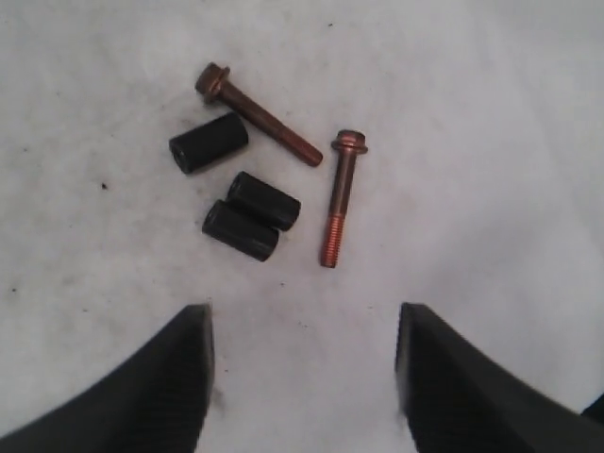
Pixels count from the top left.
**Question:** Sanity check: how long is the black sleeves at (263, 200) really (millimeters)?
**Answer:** I'd guess 36 mm.

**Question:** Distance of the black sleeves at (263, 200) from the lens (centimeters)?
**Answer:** I'd estimate 22.6 cm.

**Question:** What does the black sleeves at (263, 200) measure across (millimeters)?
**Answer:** Probably around 16 mm.

